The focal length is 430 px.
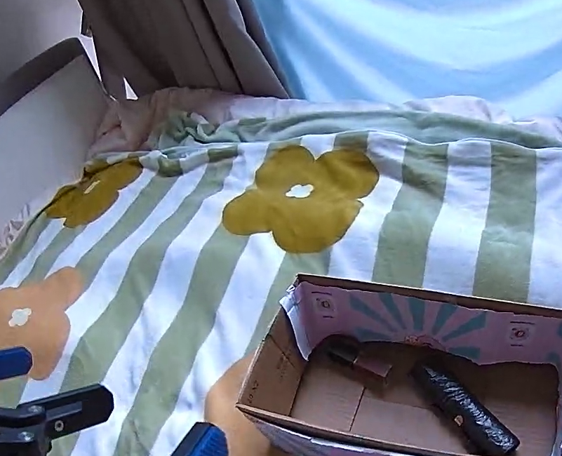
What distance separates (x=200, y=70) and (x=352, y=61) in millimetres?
402

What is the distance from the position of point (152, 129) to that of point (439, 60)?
75.4cm

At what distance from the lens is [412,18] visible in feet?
3.09

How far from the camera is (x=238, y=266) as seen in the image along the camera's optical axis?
0.63 meters

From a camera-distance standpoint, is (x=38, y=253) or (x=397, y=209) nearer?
(x=397, y=209)

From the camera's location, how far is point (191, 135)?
1.03 meters

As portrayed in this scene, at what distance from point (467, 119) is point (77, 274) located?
2.460ft

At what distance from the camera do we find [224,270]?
63.9cm

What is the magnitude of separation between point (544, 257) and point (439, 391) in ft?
0.75

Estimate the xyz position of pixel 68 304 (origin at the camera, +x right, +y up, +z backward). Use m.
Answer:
(-0.375, -0.110, -0.677)

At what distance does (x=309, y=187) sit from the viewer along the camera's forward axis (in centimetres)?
73.0

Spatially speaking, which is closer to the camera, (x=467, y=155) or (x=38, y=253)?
(x=467, y=155)

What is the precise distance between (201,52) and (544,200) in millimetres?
900

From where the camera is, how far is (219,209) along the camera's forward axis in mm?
758

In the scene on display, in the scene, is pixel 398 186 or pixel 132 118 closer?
pixel 398 186

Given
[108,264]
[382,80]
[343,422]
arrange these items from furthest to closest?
[382,80] → [108,264] → [343,422]

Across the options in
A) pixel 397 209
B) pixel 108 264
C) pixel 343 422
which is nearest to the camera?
pixel 343 422

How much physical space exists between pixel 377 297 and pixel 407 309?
0.04 metres

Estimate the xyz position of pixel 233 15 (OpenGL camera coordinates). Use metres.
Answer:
(-0.143, 0.520, -0.965)

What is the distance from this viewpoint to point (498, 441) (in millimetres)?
334

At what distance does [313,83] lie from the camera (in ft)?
3.79

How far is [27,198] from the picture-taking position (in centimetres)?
95.1

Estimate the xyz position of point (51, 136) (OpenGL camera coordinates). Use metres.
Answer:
(-0.621, 0.263, -1.020)
